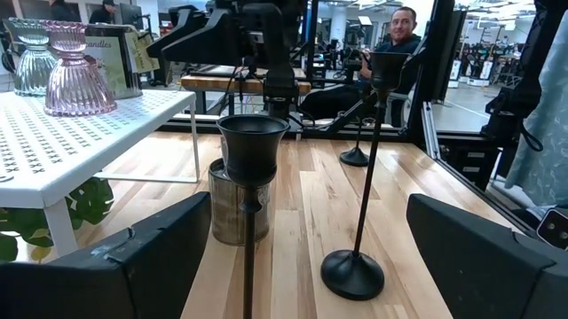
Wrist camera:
So is the leafy plant at pixel column 90, row 202 left of the fingers, or right of them?
[a] left [b] right
Answer:
a
So is the black stemmed holder at pixel column 252, row 151 left of the fingers, or right of them?
[a] left [b] right
Answer:
a
From the camera, how far is the black stemmed holder at pixel column 252, row 151?
[a] 25.3cm [b] 17.7cm [c] 12.4cm [d] 36.2cm
Answer:
c
On the wrist camera, does the arm need to shift up or down to be pointed dead at the black stemmed holder at pixel column 252, row 151?
[a] down [b] up
Answer:
b
depth from camera for the leafy plant at pixel column 90, row 202
[a] 31.7cm [b] 8.9cm [c] 20.8cm [d] 13.6cm
Answer:
a
